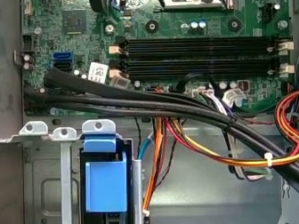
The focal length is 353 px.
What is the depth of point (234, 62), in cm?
31.3
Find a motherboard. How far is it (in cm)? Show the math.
Pixel: (176, 5)
Endpoints: (22, 13), (288, 13)
Span in the image = 288 − 22 = 266 px
Physical span ≈ 24.4 cm
Distance = focal length × physical span ÷ span in the image = 353 × 24.4 ÷ 266 = 32.4 cm
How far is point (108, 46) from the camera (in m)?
0.323
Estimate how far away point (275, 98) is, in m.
0.318
